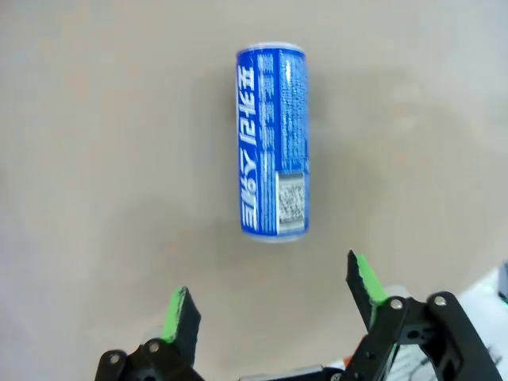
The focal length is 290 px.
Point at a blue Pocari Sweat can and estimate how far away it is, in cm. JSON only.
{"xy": [272, 82], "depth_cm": 17.5}
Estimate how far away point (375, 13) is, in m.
0.213
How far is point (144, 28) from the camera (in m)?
0.203
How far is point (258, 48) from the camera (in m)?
0.174
